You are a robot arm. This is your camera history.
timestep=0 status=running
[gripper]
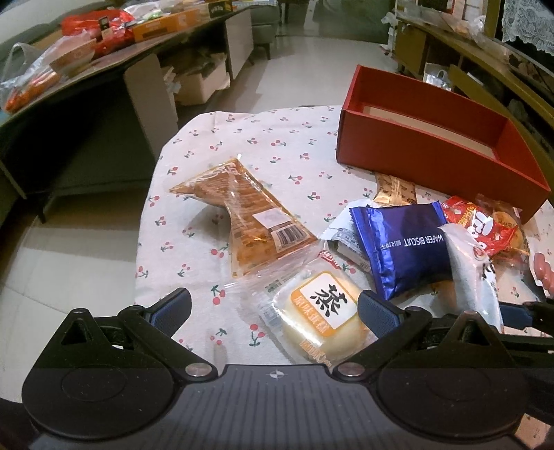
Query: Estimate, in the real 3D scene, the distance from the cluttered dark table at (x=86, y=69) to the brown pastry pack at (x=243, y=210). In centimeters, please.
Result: 47.4 cm
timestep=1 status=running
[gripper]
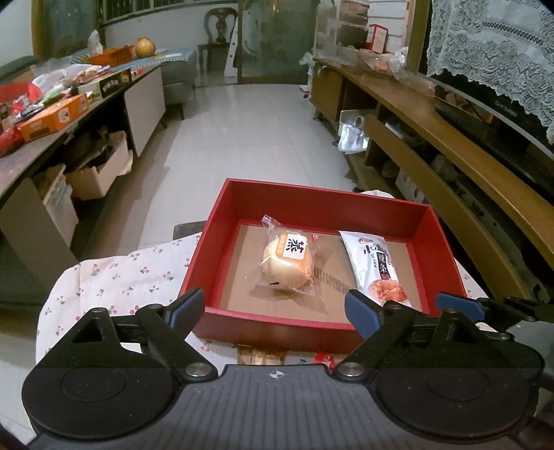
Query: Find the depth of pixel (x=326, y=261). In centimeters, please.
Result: 32.8 cm
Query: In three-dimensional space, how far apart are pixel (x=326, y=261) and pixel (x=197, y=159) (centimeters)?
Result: 92.0 cm
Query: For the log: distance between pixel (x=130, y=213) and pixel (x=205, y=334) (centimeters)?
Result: 73.3 cm
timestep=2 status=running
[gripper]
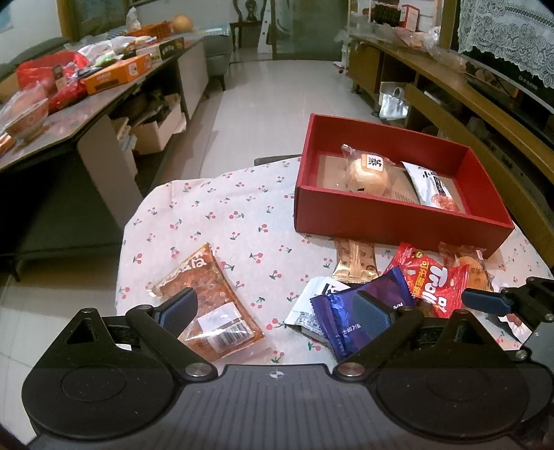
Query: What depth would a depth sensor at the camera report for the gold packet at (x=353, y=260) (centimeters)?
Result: 26.5 cm
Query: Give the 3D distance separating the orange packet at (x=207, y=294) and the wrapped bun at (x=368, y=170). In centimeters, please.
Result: 24.8 cm
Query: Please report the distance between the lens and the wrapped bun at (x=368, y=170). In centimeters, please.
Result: 31.7 cm
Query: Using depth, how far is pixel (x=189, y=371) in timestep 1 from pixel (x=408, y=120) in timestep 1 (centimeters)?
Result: 60.5 cm
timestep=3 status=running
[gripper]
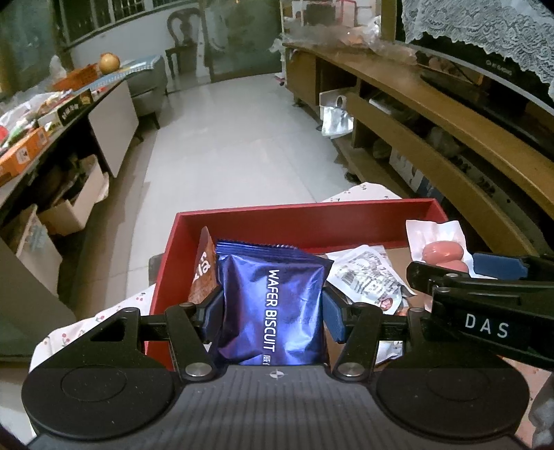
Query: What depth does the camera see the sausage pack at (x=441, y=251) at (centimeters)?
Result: 15.8 cm
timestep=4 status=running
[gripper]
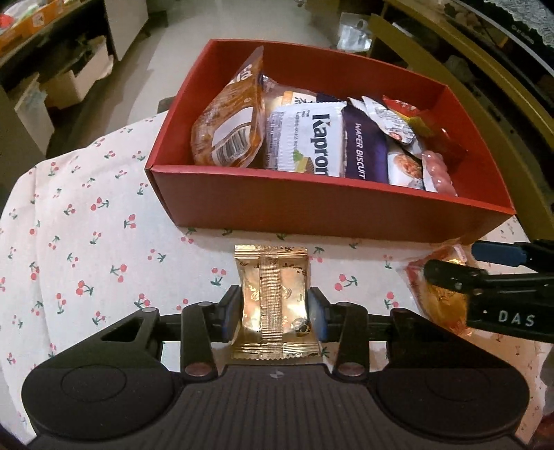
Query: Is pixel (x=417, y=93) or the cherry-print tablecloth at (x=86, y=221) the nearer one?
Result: the cherry-print tablecloth at (x=86, y=221)
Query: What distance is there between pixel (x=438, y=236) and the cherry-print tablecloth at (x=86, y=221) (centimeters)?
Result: 30.9 cm
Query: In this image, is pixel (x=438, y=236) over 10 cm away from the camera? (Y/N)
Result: Y
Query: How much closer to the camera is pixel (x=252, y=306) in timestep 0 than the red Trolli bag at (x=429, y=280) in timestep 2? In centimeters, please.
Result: 4.7 cm
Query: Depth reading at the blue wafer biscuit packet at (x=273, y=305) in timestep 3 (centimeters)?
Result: 14.4 cm
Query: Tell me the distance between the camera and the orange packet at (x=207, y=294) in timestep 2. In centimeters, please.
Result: 22.7 cm
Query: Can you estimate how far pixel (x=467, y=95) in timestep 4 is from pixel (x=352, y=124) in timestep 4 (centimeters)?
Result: 33.5 cm
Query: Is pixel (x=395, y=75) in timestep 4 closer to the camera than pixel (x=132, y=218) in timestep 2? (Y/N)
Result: Y
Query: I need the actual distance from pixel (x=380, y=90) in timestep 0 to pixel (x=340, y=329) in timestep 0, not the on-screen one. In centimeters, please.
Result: 37.8 cm
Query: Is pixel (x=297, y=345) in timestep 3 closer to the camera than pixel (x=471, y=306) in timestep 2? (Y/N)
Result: Y
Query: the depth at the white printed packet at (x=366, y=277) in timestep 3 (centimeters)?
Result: 23.4 cm
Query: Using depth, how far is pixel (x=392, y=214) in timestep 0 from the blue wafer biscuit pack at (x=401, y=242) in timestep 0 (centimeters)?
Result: 2.5 cm
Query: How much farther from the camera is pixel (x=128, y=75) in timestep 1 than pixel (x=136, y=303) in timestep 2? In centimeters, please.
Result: 40.1 cm
